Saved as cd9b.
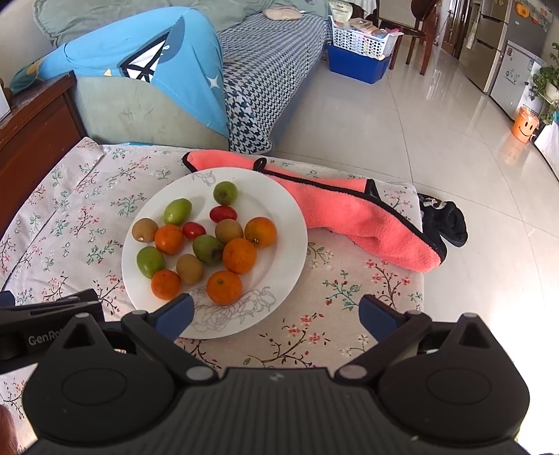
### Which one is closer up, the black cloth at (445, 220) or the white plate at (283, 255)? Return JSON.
{"value": "white plate"}

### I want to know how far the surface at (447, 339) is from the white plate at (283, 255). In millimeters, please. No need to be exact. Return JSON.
{"value_mm": 198}

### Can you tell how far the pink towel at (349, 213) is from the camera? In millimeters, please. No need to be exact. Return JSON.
{"value_mm": 264}

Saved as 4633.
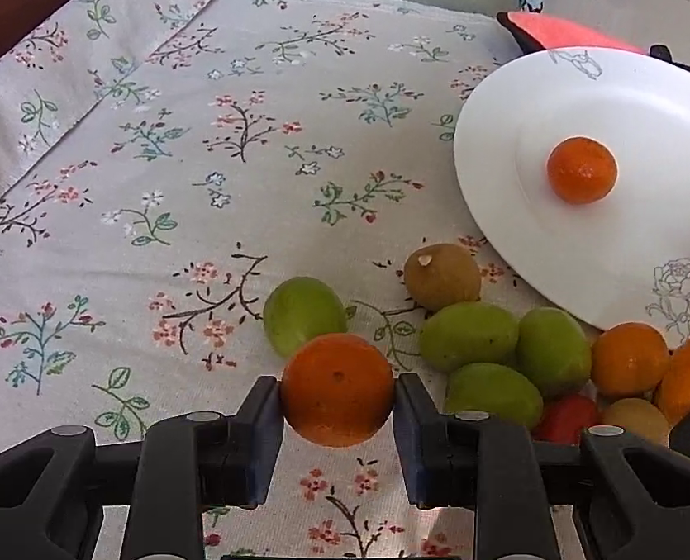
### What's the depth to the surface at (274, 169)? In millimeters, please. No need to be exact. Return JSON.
{"value_mm": 300}

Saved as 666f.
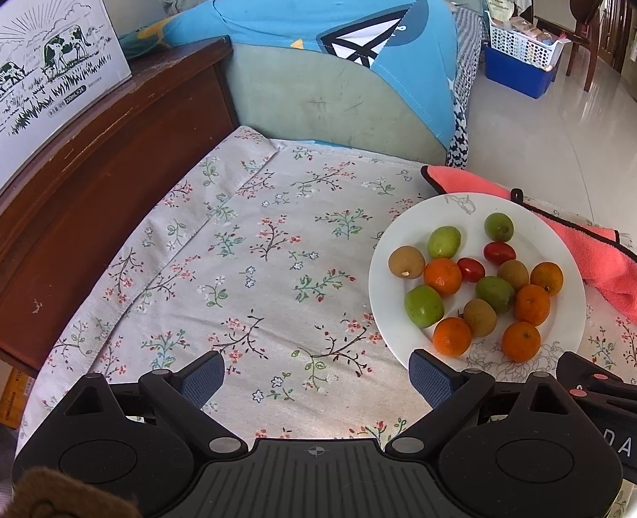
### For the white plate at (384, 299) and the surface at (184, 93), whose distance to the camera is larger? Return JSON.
{"value": "surface at (184, 93)"}

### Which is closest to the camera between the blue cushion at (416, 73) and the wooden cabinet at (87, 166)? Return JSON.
{"value": "wooden cabinet"}

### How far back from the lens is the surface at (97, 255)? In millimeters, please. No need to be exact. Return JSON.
{"value_mm": 283}

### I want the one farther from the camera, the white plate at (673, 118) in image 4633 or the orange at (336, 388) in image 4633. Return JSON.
{"value": "white plate"}

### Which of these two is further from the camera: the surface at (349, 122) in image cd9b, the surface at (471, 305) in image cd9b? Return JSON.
{"value": "surface at (349, 122) in image cd9b"}

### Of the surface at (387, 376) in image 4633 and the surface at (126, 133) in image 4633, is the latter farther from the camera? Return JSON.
{"value": true}

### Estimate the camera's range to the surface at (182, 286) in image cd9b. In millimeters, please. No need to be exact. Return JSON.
{"value_mm": 249}

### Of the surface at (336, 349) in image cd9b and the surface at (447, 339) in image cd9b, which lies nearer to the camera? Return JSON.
{"value": "surface at (447, 339) in image cd9b"}

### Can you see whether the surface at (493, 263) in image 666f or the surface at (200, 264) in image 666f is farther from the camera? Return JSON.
{"value": "surface at (200, 264) in image 666f"}

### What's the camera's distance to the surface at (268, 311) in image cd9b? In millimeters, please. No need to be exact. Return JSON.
{"value_mm": 221}

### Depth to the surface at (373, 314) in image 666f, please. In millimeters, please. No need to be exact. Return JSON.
{"value_mm": 246}

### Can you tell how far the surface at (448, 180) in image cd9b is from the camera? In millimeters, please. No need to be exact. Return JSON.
{"value_mm": 866}

